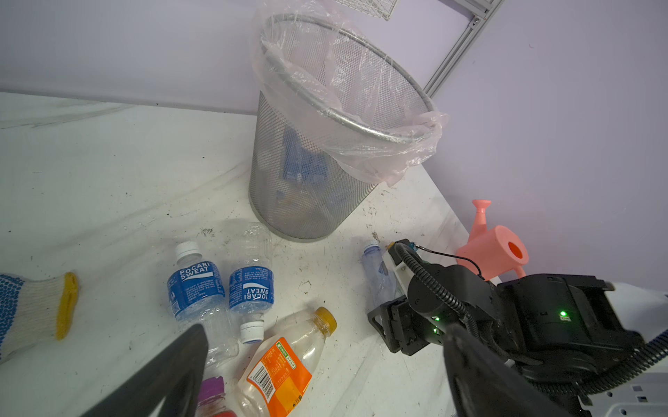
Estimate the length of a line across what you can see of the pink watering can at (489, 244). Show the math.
Actual span ≈ 11.0 cm
Opposite edges: (471, 259), (509, 230)
Span in pixels = √((509 - 471)² + (259 - 230)²) = 48 px
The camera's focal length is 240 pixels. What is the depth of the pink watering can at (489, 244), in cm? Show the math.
Depth = focal length · actual span / span in pixels = 240 · 11.0 / 48 = 55.0 cm
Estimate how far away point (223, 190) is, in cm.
46.5
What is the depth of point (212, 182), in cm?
46.6
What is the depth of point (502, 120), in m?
0.675
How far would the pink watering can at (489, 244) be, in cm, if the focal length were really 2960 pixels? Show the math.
Depth = focal length · actual span / span in pixels = 2960 · 11.0 / 48 = 678.3 cm
